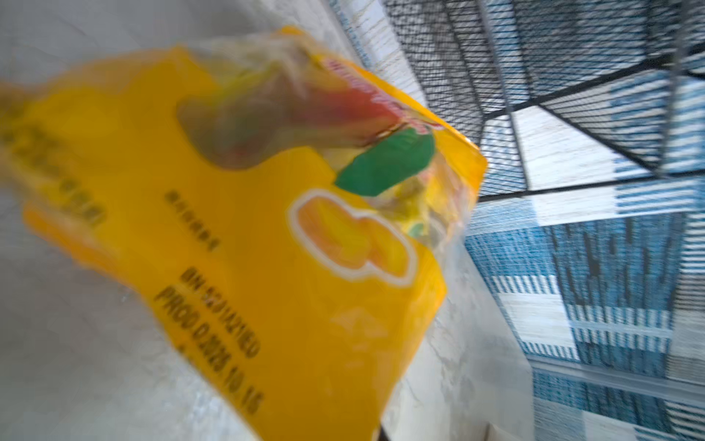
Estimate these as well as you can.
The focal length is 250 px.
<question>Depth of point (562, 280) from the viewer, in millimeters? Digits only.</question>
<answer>466</answer>
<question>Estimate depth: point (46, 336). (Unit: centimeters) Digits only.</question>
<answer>8.9</answer>
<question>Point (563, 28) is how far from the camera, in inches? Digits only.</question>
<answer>8.1</answer>
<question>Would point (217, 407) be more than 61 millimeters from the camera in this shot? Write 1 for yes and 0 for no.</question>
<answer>1</answer>
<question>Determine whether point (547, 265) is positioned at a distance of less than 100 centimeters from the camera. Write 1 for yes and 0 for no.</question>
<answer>1</answer>
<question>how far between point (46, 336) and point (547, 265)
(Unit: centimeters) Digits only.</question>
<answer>61.3</answer>
